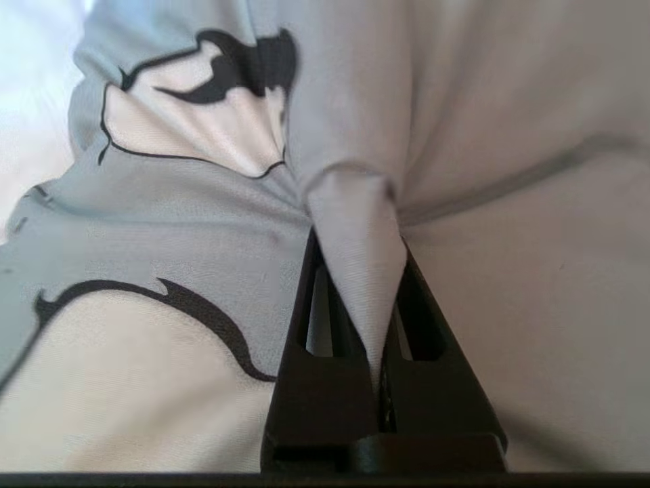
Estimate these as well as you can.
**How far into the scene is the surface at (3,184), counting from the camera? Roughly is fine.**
Relative to the camera, the surface at (3,184) sits at a depth of 13 inches.

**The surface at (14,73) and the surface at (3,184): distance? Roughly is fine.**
In the real scene, the surface at (14,73) and the surface at (3,184) are separated by 4 inches, point to point.

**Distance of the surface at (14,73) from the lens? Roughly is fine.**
From the lens, the surface at (14,73) is about 14 inches away.

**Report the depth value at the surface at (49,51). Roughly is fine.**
The photo places the surface at (49,51) at a depth of 14 inches.

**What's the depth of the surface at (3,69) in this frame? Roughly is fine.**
The estimated depth of the surface at (3,69) from the camera is 14 inches.

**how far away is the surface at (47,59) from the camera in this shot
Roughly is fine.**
The depth of the surface at (47,59) is 14 inches.

